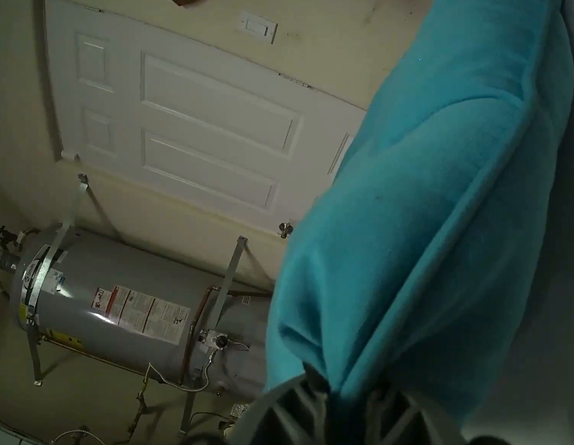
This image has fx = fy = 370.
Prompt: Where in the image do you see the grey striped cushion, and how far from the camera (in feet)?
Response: I don't see the grey striped cushion anywhere in the frame.

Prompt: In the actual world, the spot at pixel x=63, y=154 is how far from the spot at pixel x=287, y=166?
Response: 3.7 ft

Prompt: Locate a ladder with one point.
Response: No ladder in view, so I can't say.

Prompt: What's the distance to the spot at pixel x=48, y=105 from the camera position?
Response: 5.4 ft

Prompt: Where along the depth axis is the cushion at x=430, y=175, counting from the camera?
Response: 0.4 ft

